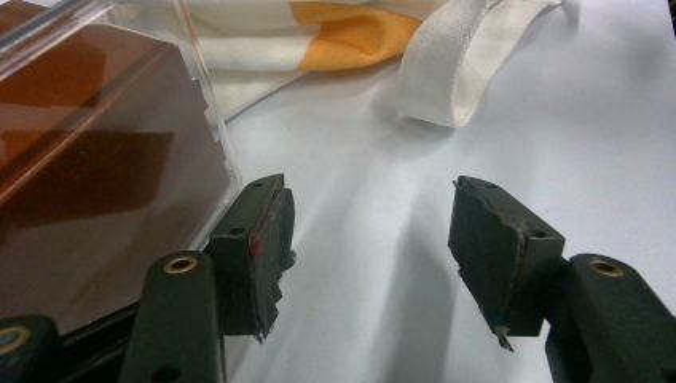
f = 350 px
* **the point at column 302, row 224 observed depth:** 122 mm
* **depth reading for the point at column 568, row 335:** 62 mm
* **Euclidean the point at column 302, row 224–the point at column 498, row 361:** 73 mm
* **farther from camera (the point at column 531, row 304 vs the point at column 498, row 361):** the point at column 498, row 361
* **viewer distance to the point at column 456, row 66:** 109 mm
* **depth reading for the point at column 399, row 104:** 133 mm
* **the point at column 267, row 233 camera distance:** 74 mm
